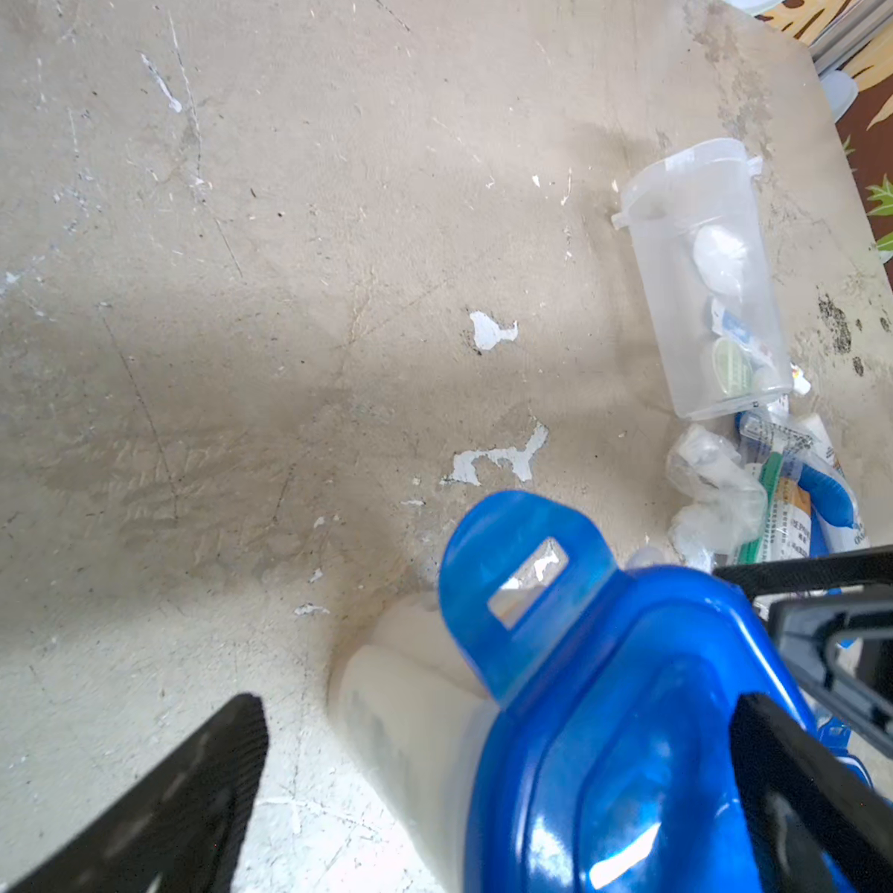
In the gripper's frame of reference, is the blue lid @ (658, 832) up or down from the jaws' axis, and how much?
It's 1.6 cm down.
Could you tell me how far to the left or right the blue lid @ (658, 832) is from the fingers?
About 2.9 cm right, I think.
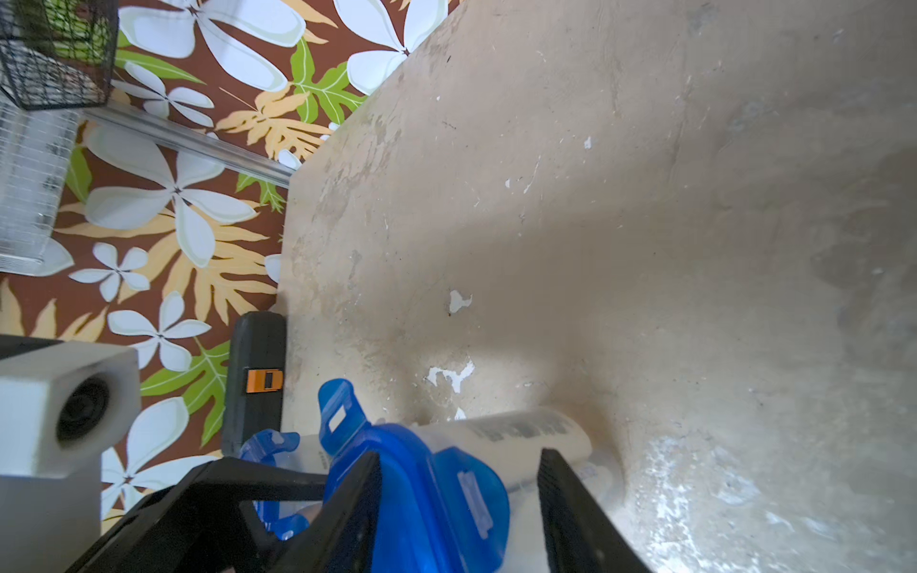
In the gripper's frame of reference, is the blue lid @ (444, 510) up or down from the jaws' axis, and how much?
It's 1.1 cm down.
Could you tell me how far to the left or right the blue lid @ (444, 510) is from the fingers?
About 0.4 cm left, I think.
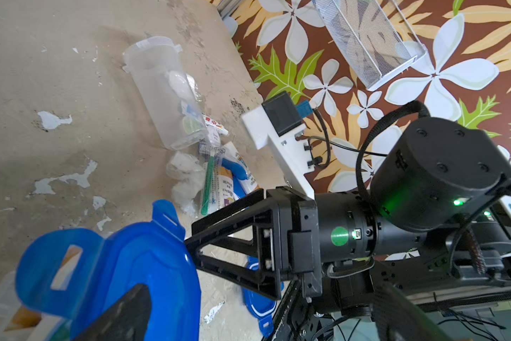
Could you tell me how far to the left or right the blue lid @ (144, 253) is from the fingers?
About 7.1 cm left, I think.
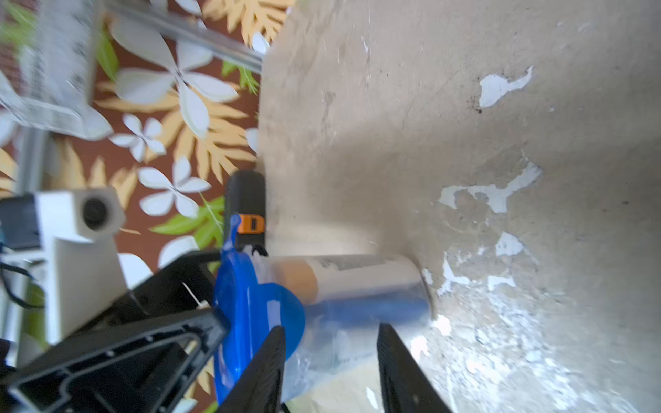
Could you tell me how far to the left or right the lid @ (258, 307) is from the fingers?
About 3.6 cm left, I think.
